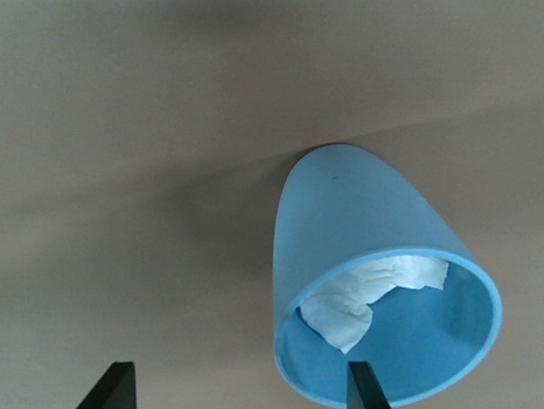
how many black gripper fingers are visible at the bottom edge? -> two
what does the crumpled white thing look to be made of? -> It looks like thin tissue paper or soft cloth.
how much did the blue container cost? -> can't tell from the photo
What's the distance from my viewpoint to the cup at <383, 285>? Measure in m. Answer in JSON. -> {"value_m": 0.203}
